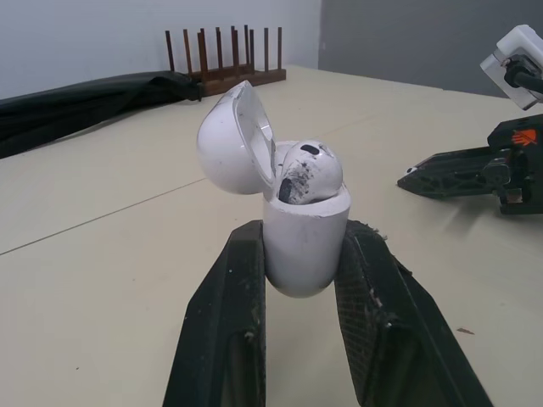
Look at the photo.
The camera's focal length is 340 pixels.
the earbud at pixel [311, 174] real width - 13 millimetres
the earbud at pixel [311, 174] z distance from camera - 72 millimetres
